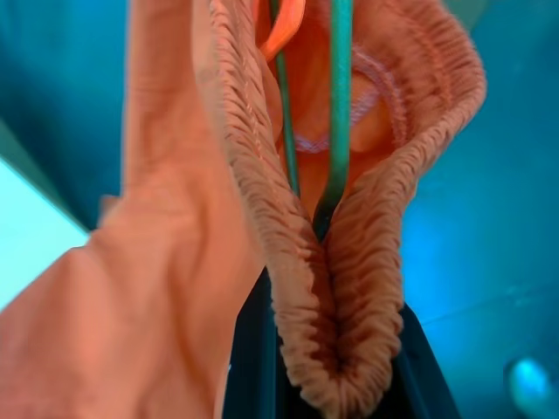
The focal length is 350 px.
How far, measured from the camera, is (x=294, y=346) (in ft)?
0.193

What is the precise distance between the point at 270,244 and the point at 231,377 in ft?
0.078

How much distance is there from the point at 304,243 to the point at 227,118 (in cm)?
3.1

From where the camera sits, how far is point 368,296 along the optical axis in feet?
0.203

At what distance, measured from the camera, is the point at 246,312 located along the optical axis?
0.214ft

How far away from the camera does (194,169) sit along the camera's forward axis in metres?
0.235

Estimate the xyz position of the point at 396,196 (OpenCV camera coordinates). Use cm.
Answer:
(2.3, -0.3, 6.6)

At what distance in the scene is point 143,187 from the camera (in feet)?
0.762

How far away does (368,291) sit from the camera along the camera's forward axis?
6.2cm

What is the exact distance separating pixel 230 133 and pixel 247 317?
0.037m

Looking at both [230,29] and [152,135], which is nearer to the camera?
[230,29]

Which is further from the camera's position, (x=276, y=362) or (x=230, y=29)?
(x=230, y=29)

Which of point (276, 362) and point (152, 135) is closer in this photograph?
point (276, 362)

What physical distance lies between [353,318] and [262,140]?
0.135 ft

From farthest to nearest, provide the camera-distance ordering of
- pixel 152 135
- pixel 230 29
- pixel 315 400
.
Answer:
pixel 152 135
pixel 230 29
pixel 315 400

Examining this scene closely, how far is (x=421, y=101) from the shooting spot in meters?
0.118

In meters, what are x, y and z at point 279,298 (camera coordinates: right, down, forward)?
(0.001, 0.016, 0.062)

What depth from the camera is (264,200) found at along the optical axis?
0.220 ft

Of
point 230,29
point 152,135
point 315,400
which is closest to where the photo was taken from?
point 315,400

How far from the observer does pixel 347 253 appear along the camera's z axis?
6.7 cm

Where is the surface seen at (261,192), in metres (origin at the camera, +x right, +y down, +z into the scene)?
(-0.003, -0.004, 0.068)
